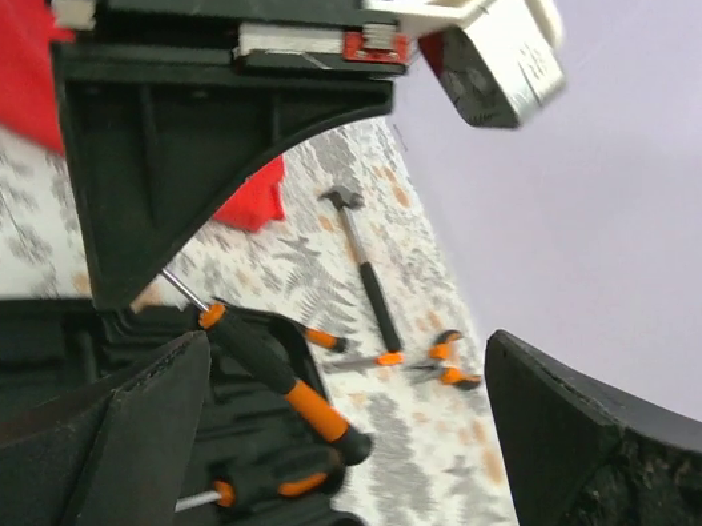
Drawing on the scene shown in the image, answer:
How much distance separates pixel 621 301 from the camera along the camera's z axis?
0.652 m

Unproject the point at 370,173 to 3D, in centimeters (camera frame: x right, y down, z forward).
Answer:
(2.9, -12.9, 76.1)

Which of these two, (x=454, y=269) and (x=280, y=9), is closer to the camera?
(x=280, y=9)

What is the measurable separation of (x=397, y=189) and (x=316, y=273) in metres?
0.323

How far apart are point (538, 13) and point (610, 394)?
12.5cm

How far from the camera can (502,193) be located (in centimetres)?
78.0

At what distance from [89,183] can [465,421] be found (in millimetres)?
531

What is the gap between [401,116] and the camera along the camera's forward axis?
0.927 meters

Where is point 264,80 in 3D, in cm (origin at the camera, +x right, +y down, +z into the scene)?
(-2.5, -5.3, 15.3)

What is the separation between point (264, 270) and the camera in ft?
1.542

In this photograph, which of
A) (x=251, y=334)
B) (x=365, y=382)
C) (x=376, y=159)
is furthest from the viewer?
(x=376, y=159)

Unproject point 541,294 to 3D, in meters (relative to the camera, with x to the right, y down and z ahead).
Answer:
(0.262, 0.044, 0.718)

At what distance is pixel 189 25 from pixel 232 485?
0.827 feet

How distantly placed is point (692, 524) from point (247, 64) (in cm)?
13.7

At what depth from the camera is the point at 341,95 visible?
0.165 meters

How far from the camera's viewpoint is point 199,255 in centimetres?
41.8

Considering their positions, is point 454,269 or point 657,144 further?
point 454,269

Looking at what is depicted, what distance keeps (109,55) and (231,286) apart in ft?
0.977

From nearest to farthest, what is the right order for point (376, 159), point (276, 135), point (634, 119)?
point (276, 135) < point (634, 119) < point (376, 159)

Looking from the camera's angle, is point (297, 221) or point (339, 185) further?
point (339, 185)

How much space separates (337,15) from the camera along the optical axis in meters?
0.144

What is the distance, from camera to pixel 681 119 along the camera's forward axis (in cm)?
64.1

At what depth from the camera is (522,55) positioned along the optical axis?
16.8 cm
